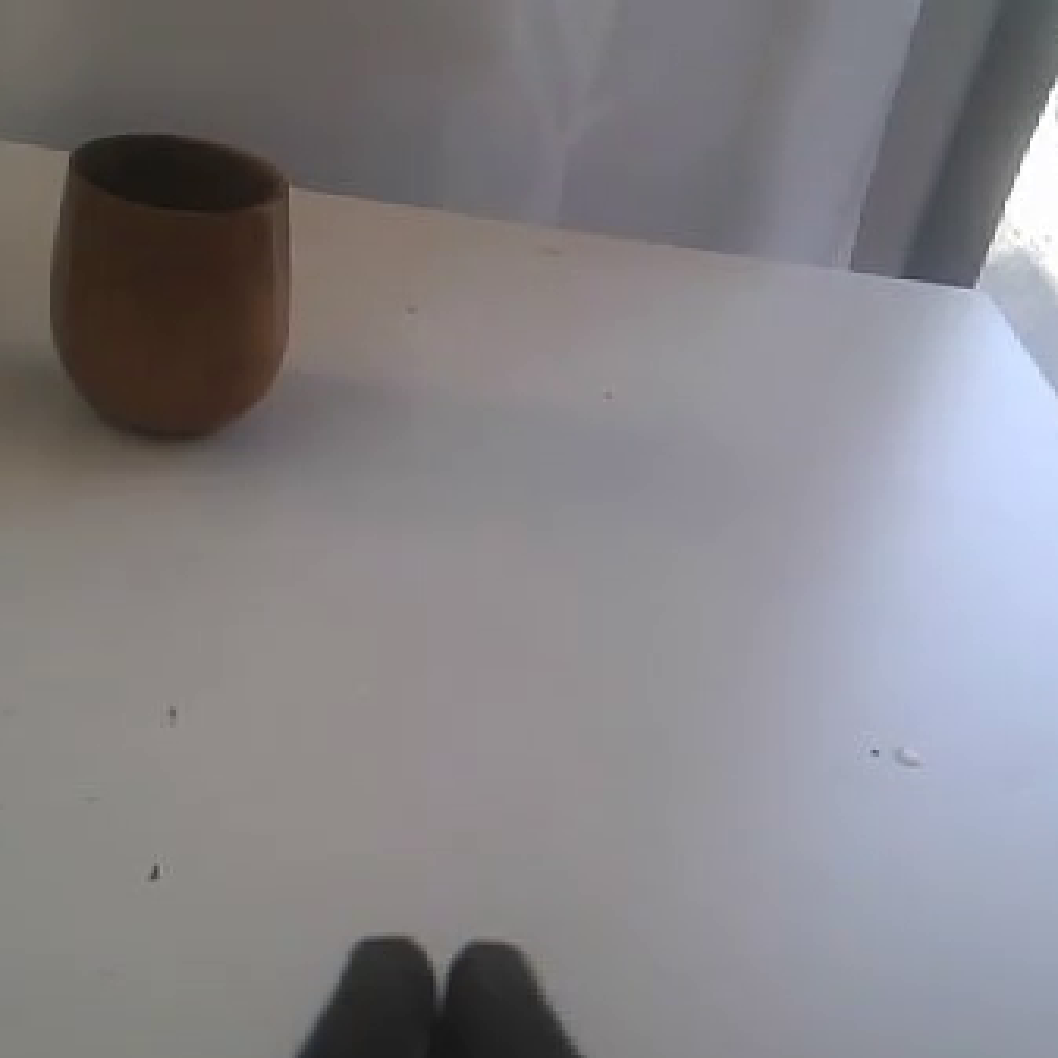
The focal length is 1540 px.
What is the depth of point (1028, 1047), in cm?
33.7
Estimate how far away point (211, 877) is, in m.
0.342
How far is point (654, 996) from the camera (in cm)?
33.3
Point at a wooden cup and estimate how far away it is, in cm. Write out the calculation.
Position in the image: (167, 284)
Edge pixels: (171, 136), (171, 437)
Apparent size = 437 − 136 = 301 px
True size ≈ 9.7 cm
Distance = focal length × true size ÷ apparent size = 1540 × 9.7 ÷ 301 = 49.6 cm
